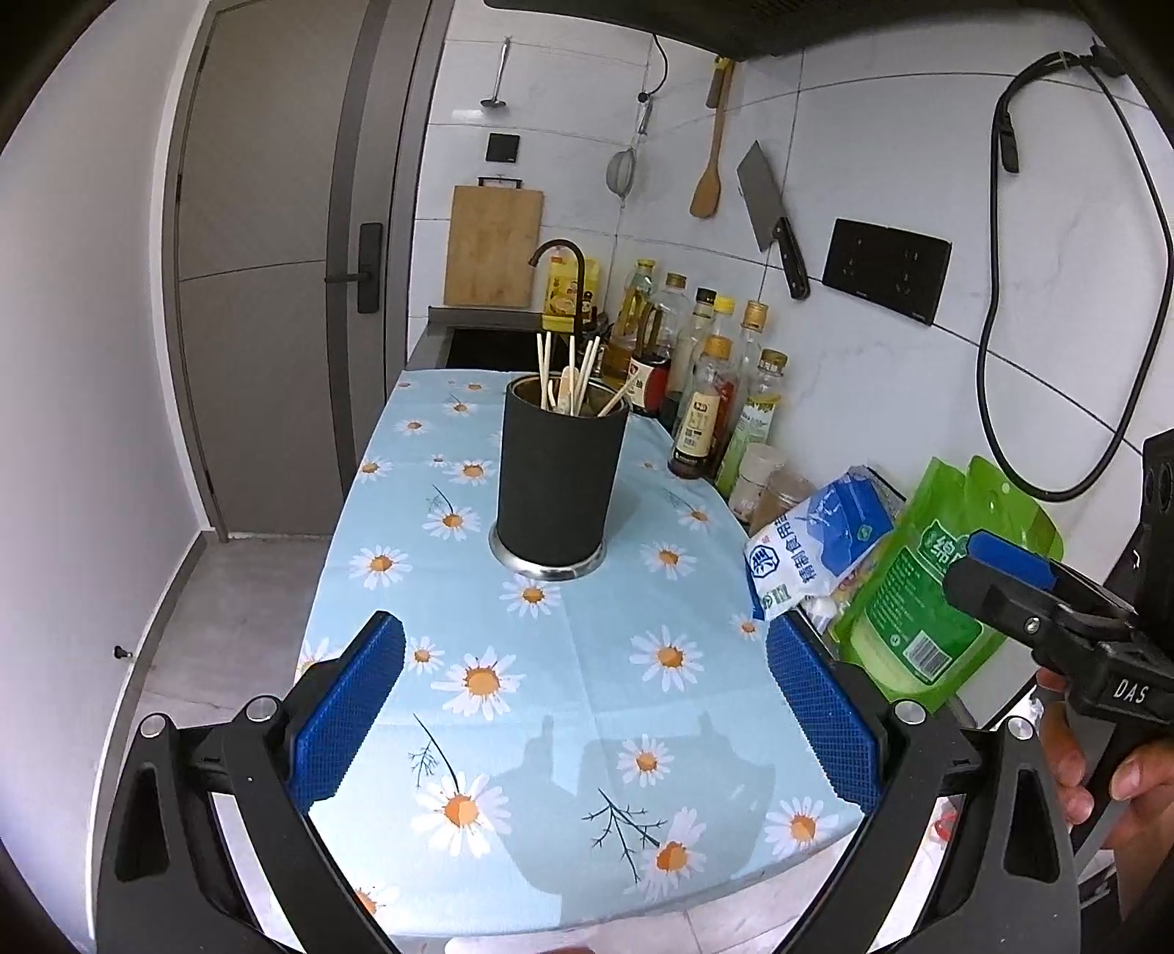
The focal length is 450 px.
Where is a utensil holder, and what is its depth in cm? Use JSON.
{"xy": [560, 461], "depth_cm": 36.3}
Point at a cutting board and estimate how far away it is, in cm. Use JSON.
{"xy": [495, 223], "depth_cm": 110.7}
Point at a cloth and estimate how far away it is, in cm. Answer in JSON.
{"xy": [585, 750], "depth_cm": 27.8}
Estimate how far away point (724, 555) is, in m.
0.489
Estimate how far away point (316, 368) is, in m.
1.233
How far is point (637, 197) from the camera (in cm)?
104.2
